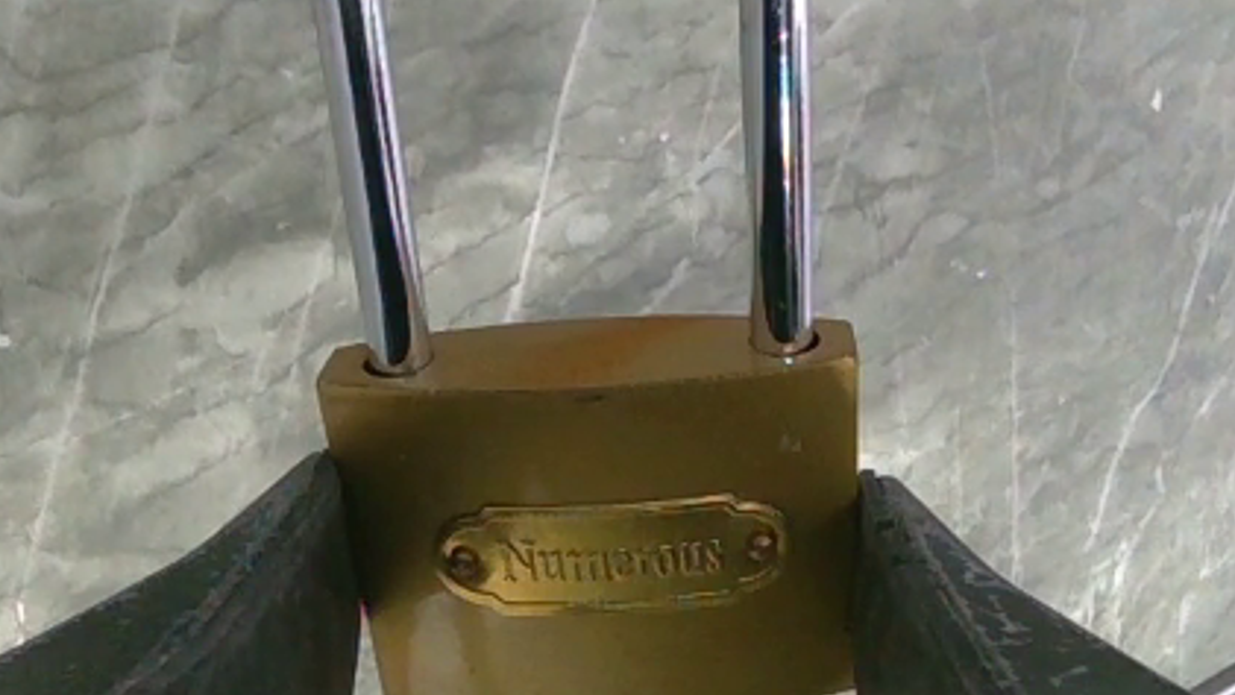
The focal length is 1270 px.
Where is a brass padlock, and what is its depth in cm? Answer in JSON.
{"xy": [602, 461], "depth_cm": 13.1}
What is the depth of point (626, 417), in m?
0.129
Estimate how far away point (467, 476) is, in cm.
13.3
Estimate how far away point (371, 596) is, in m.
0.138
